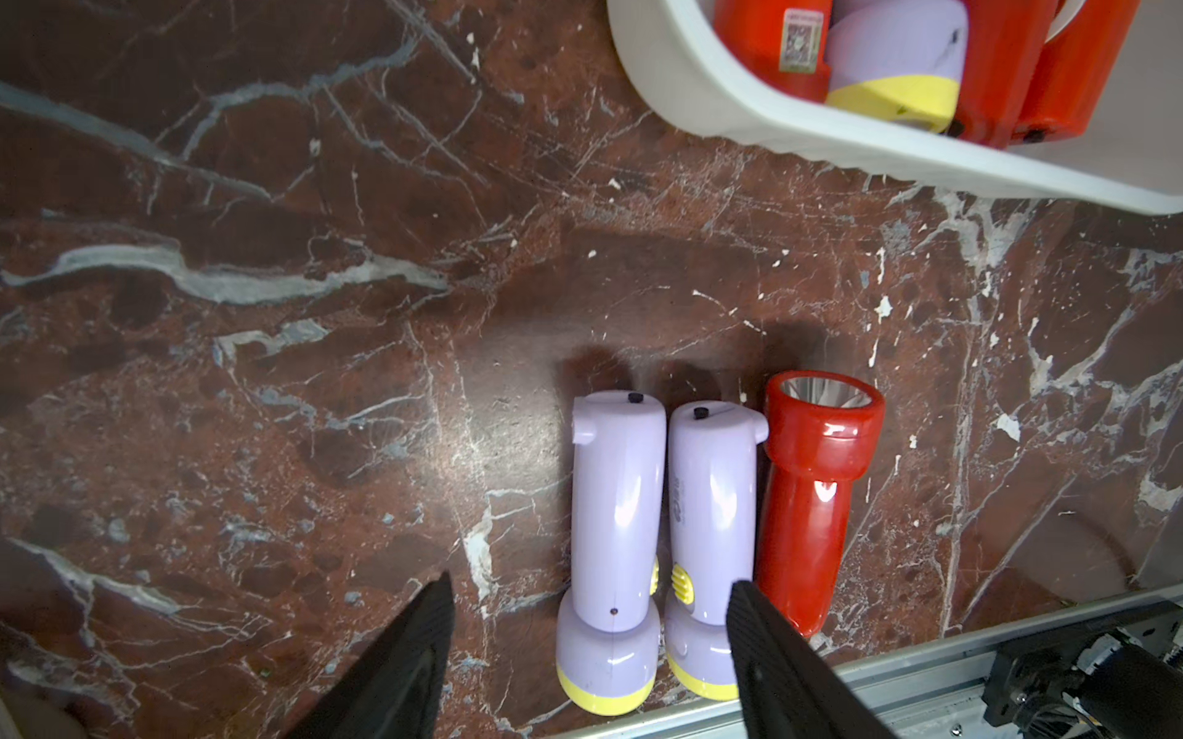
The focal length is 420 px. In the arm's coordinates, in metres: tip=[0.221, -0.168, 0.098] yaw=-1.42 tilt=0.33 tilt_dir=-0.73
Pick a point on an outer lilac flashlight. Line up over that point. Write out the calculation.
Outer lilac flashlight: pixel (618, 513)
Spot straight below the gripper: (535, 437)
Offset right in the image: about 0.026 m
Offset up in the image: about -0.018 m
Image right, in the arm's axes = (cos(yaw), sin(yaw)) = (cos(-1.42), sin(-1.42)) = (0.150, -0.989)
Image up, in the arm's axes = (-sin(yaw), cos(yaw)) = (0.989, 0.150)
Move = offset right * image right + offset up * image up = 0.026 * (0.150, -0.989) + (-0.018) * (0.989, 0.150) = (-0.014, -0.028) m
New position = tip + move = (0.221, -0.168) + (-0.014, -0.028) = (0.207, -0.196) m
Distance to move = sqrt((-0.014)^2 + (-0.028)^2) = 0.031 m
Lined up already (within 0.02 m)? 0.031 >= 0.02, so no
